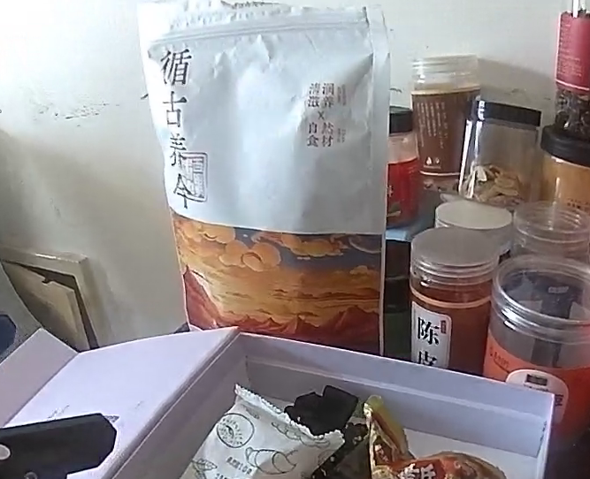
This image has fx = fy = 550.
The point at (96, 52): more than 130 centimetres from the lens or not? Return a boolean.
false
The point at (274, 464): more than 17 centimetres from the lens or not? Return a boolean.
true
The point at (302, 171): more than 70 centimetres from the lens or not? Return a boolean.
false
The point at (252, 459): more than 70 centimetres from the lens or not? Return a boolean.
false
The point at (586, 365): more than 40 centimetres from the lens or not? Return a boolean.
false
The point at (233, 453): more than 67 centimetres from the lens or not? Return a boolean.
false
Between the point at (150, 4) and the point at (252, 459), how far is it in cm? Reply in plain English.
Just about 31.8 centimetres.
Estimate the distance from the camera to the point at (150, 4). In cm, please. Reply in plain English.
Around 36.6 centimetres.
